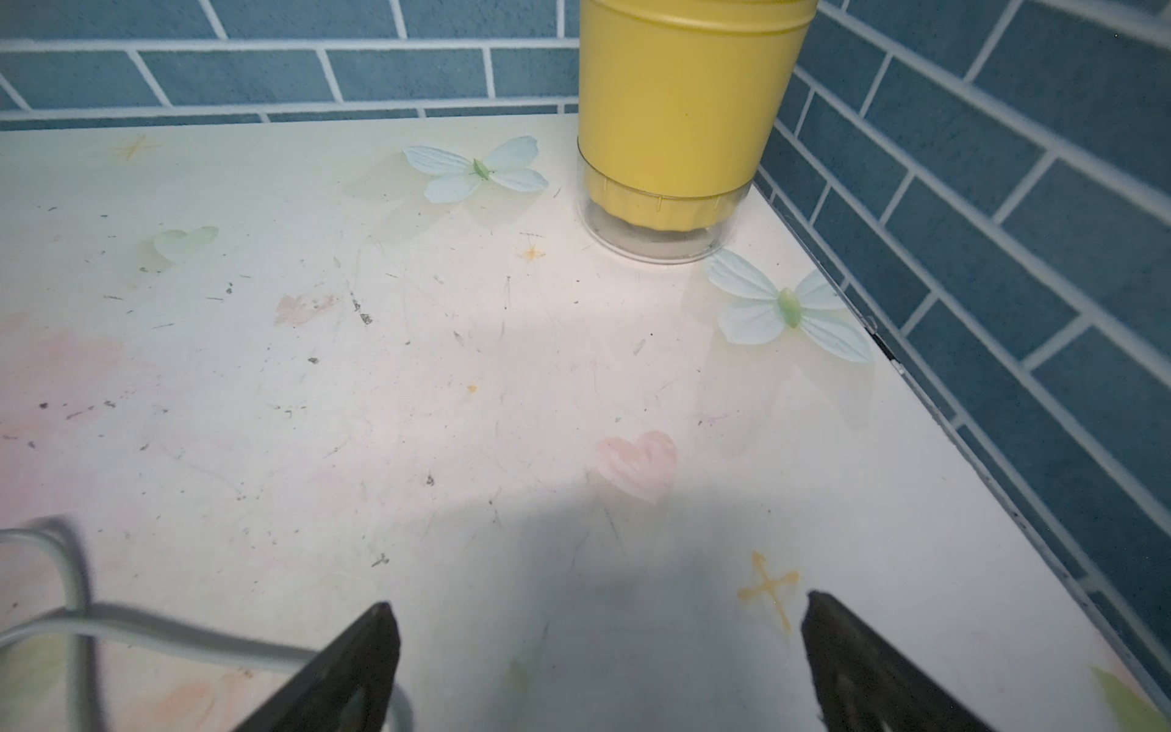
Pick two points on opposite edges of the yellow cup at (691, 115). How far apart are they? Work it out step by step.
Real span ≈ 10.3 cm
Opposite edges: (580, 115), (775, 115)
Apparent span = 775 - 580 = 195 px
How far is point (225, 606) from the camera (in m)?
0.143
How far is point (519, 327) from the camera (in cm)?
23.0
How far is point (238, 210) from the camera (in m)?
0.279
